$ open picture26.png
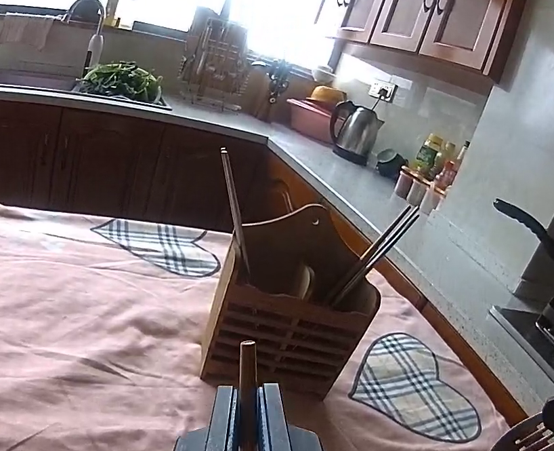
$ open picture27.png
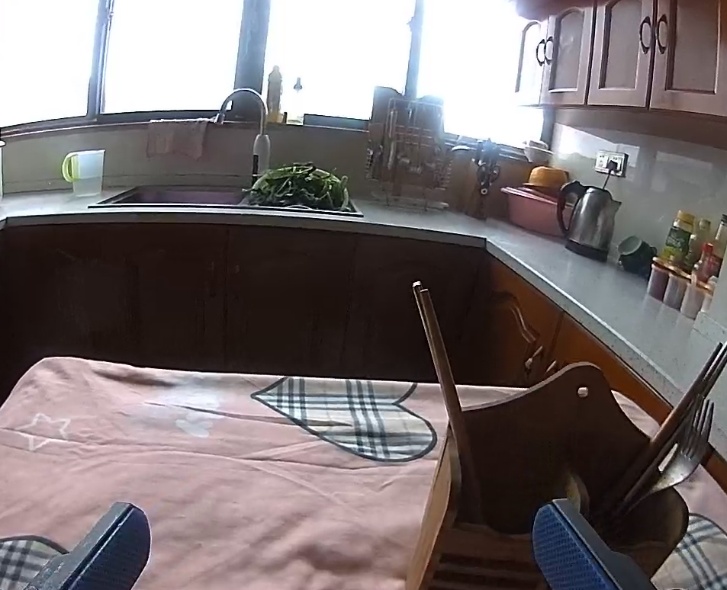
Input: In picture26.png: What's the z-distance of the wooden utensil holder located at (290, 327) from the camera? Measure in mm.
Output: approx. 386 mm
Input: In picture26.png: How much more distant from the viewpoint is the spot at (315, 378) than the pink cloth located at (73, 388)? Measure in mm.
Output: approx. 100 mm
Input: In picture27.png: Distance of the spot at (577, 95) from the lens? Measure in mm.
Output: approx. 1289 mm
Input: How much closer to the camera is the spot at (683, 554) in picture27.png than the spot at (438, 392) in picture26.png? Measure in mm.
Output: 184 mm
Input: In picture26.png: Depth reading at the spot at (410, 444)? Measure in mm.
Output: approx. 400 mm
